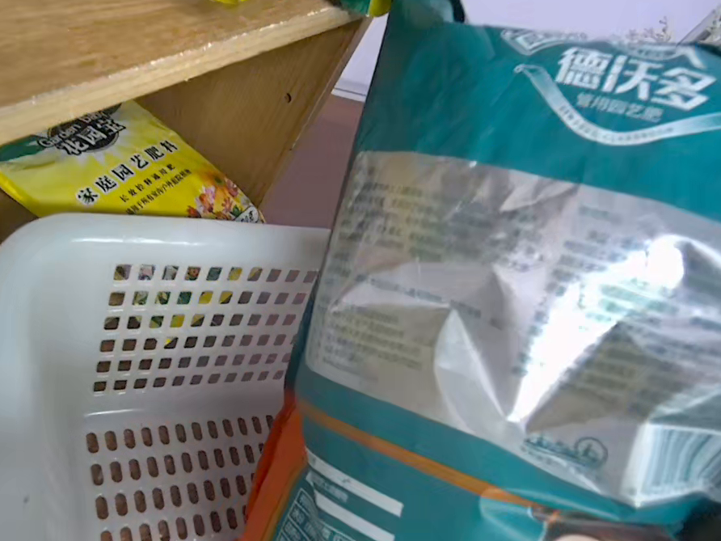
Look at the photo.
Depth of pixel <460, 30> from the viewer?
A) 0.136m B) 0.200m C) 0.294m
B) 0.200m

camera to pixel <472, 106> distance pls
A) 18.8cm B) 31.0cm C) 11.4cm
A) 18.8cm

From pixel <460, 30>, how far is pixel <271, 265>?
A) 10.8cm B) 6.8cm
A) 10.8cm

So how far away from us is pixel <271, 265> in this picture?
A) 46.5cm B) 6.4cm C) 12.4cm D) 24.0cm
D) 24.0cm

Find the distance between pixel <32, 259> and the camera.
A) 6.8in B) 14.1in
A) 6.8in

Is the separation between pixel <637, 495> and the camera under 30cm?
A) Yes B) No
A) Yes

